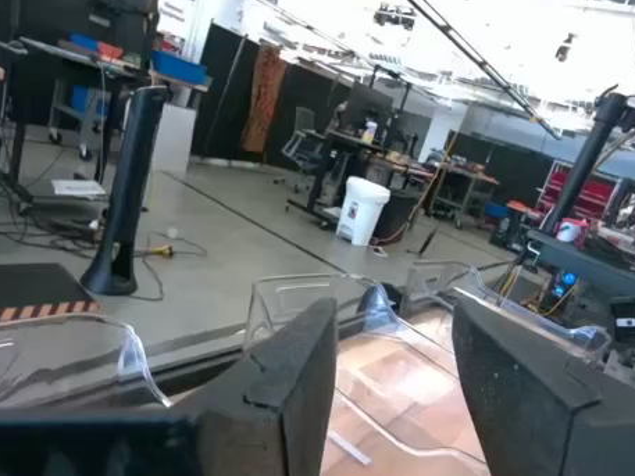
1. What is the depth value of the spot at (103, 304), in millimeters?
2205 mm
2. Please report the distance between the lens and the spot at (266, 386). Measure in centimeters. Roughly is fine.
7 cm
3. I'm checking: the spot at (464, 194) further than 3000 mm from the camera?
yes
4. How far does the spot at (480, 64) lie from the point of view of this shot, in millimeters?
4883 mm
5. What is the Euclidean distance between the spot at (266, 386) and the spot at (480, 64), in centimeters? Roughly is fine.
552 cm
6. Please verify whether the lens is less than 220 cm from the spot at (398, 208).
no
